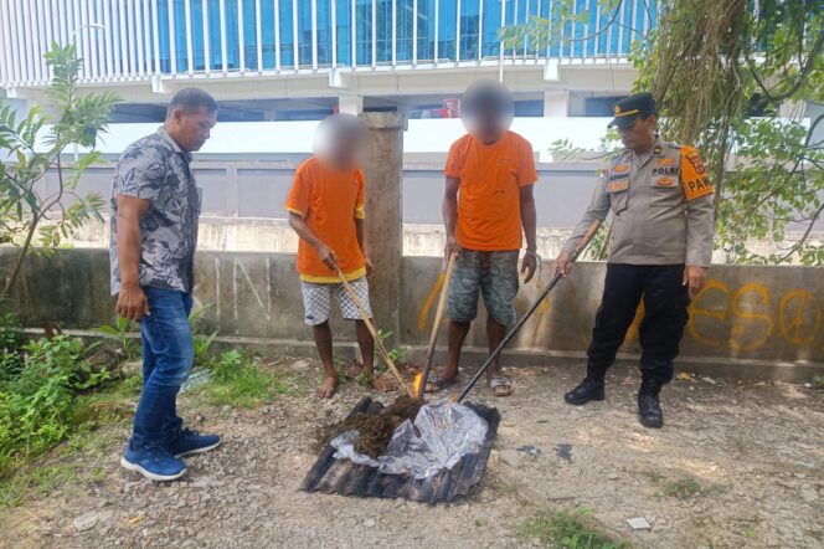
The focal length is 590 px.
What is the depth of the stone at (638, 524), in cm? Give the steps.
Opposite edges: (627, 524), (650, 522)
Physical size ≈ 10.0 cm
Apparent size = √((650 − 627)² + (524 − 522)²) = 23 px
Distance from the camera = focal length × physical size / apparent size = 590 × 10.0 / 23 = 256.5 cm
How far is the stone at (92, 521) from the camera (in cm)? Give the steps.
Opposite edges: (72, 525), (112, 512)
Physical size ≈ 19.4 cm
Apparent size = √((112 − 72)² + (525 − 512)²) = 42 px
Distance from the camera = focal length × physical size / apparent size = 590 × 19.4 / 42 = 272.5 cm
